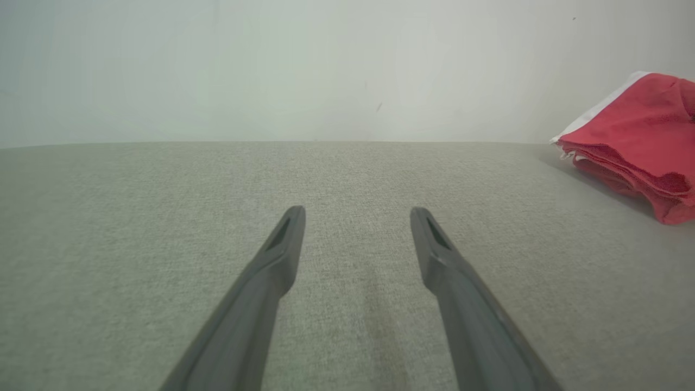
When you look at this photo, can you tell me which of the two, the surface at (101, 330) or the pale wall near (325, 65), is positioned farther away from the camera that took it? the pale wall near (325, 65)
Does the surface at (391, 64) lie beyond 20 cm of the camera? yep
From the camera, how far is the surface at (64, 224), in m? 0.159 m
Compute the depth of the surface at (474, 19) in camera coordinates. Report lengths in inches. 18.1 in
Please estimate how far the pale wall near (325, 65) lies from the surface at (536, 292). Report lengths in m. 0.420 m
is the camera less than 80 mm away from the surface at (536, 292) nope
